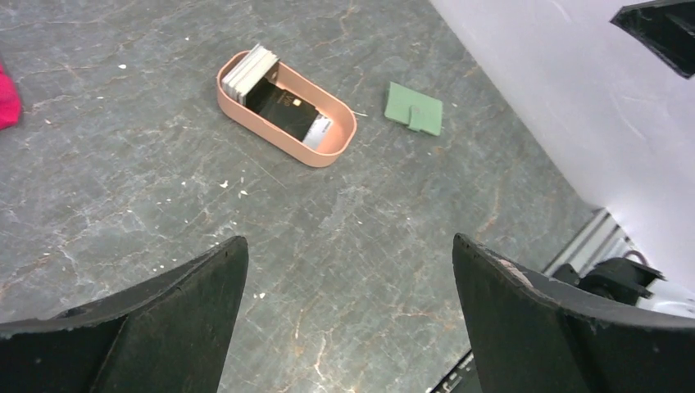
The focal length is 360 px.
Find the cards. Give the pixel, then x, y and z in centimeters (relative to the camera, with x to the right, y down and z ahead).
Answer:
(282, 110), at (-10.1, -12.4, 50.4)

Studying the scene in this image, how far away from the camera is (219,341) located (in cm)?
11.6

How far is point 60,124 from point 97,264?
168 millimetres

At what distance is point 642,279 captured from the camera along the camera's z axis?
44.0 centimetres

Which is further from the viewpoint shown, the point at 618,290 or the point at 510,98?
the point at 510,98

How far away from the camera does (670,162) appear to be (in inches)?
24.05

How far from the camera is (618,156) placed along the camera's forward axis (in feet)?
2.189

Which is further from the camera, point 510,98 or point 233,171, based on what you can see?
point 510,98

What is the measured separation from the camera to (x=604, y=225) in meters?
0.701

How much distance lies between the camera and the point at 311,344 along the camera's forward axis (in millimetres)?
403

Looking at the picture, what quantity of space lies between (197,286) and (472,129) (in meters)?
0.642

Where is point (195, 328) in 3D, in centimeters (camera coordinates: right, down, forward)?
(-4.4, 3.7, 9.8)

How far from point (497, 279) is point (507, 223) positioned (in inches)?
21.48

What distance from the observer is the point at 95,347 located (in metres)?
0.061

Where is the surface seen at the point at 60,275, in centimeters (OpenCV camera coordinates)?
(-28.4, 7.5, 34.0)

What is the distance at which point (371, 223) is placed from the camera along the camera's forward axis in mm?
498

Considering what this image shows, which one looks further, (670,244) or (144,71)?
(670,244)

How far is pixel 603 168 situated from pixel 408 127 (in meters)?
0.420
